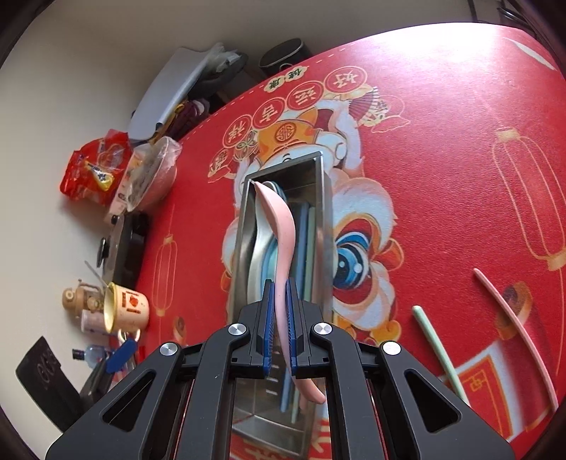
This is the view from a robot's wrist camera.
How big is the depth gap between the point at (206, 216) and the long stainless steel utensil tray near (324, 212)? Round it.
6 inches
